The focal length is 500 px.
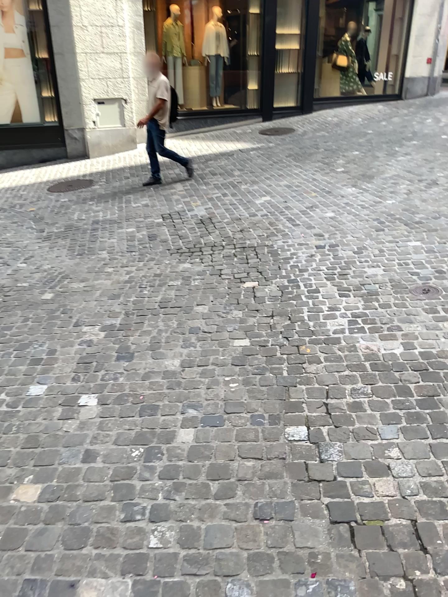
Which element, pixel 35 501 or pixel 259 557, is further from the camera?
pixel 35 501

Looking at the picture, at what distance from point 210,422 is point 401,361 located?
3.58 feet

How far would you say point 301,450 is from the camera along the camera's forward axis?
209cm

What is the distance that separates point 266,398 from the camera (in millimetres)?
2447

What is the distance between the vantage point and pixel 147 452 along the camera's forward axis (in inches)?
84.6

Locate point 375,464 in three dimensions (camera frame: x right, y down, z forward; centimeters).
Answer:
(61, 69, 198)

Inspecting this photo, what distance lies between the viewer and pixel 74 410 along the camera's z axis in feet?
8.13

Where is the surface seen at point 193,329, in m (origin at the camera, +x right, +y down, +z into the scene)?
(-0.19, 0.24, 3.20)

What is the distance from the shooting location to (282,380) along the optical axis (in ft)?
8.49

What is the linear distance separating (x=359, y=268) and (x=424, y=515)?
2398 mm

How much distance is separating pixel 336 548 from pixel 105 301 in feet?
8.51

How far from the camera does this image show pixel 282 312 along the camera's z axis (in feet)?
10.9

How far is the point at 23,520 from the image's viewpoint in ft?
6.08

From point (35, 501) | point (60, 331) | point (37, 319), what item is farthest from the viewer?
point (37, 319)

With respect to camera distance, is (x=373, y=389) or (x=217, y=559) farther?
(x=373, y=389)

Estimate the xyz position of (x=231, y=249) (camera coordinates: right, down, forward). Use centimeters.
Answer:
(7, -40, 464)

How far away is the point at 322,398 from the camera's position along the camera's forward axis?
7.91ft

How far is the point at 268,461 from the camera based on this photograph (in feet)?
6.70

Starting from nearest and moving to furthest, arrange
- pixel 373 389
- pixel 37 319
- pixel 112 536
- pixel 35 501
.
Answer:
pixel 112 536 < pixel 35 501 < pixel 373 389 < pixel 37 319

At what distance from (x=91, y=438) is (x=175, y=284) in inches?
73.3

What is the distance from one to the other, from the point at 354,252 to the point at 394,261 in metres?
0.39

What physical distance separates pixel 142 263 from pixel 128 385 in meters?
2.00

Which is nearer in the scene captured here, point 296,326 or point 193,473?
point 193,473
